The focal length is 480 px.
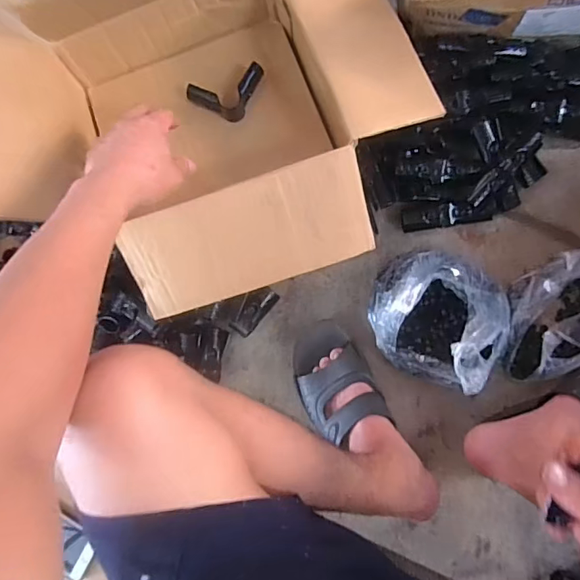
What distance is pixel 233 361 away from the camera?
733 millimetres

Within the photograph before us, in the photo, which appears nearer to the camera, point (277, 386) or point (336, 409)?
point (336, 409)

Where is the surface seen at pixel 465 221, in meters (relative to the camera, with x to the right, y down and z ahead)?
(0.257, -0.100, 0.706)

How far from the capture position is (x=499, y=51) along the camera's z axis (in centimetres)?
69.9

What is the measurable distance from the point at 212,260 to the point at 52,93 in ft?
0.945

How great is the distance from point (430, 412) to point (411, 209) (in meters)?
0.300

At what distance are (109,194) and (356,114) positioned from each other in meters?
0.319

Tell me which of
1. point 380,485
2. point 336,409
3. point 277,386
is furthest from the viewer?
point 277,386

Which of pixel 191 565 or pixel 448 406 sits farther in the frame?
pixel 448 406

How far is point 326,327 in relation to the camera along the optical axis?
0.715m

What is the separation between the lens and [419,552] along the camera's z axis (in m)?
0.692

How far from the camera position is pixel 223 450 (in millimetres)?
406

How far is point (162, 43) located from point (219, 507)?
2.050 feet

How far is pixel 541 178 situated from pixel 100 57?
0.651m

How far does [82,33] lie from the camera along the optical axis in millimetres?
655

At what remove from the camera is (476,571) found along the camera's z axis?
0.681 metres

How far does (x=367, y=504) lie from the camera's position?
0.540 m

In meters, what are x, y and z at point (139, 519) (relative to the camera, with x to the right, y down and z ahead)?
(-0.113, 0.173, 0.362)

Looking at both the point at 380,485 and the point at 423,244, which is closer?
the point at 380,485

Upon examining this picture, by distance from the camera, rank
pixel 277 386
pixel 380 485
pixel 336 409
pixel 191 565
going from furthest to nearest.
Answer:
pixel 277 386
pixel 336 409
pixel 380 485
pixel 191 565

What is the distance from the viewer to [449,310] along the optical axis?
689 mm

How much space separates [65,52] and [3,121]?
7.20 inches

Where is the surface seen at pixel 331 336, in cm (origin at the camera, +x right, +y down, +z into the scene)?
(6.1, 6.9, 71.1)
